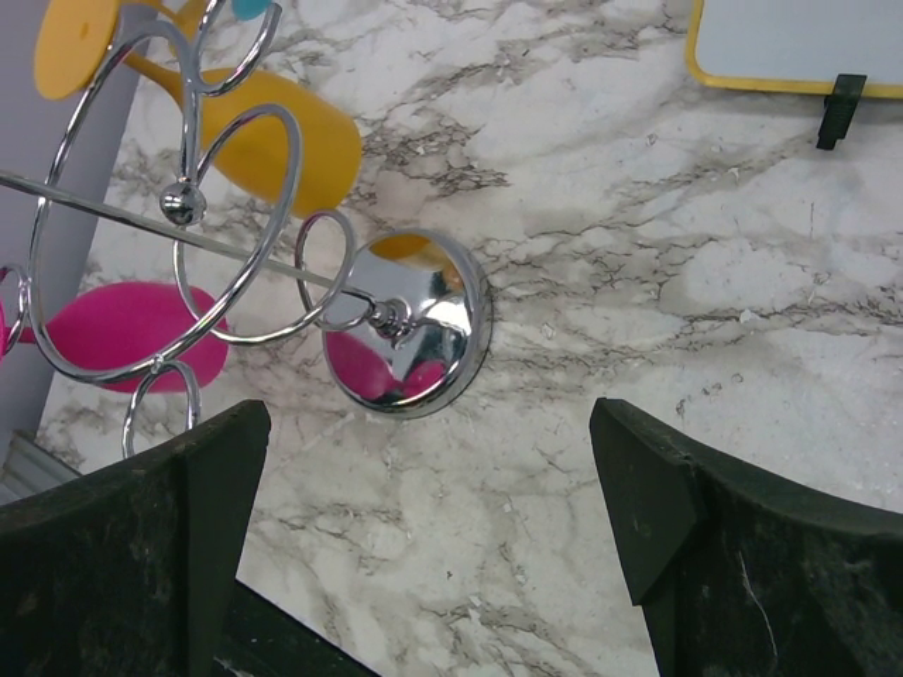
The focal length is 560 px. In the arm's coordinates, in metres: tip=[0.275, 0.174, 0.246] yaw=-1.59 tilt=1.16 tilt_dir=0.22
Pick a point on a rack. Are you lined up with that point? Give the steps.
Rack: pixel (405, 323)
Spot straight below the gripper: (620, 438)
Error right in the image ≈ -0.145 m
Error up in the image ≈ 0.089 m
Image right, in the arm's axes = (cos(yaw), sin(yaw)) = (cos(-1.59), sin(-1.59)) = (-0.019, -1.000)
Image up, in the arm's axes = (-sin(yaw), cos(yaw)) = (1.000, -0.019)
Move = error right × image right + error up × image up = -0.145 × (-0.019, -1.000) + 0.089 × (1.000, -0.019) = (0.092, 0.143) m
Goal = tip + move = (0.275, 0.174) + (0.092, 0.143) = (0.367, 0.317) m
Length of the move = √(0.092² + 0.143²) = 0.170 m
Lined up (within 0.02 m)? 0.170 ≥ 0.02, so no
